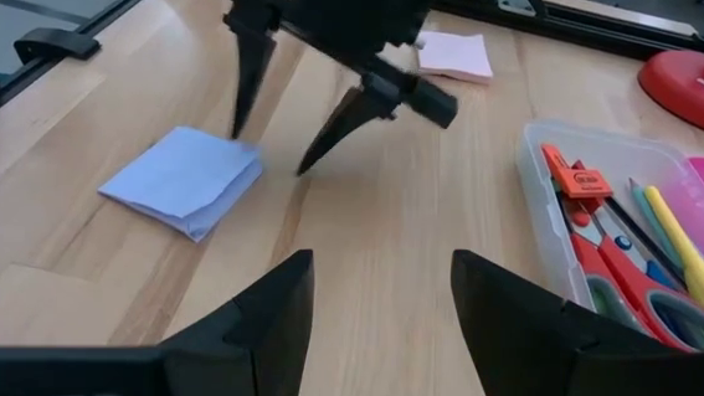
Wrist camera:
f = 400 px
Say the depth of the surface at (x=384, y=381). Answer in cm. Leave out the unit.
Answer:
20.4
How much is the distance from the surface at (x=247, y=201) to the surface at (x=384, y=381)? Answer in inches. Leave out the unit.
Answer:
5.4
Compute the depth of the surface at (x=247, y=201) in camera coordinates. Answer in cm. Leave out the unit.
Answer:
26.4
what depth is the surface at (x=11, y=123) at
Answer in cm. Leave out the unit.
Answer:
27.1
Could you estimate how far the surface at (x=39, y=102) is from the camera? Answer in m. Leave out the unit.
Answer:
0.288
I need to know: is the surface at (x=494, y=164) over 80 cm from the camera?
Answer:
No
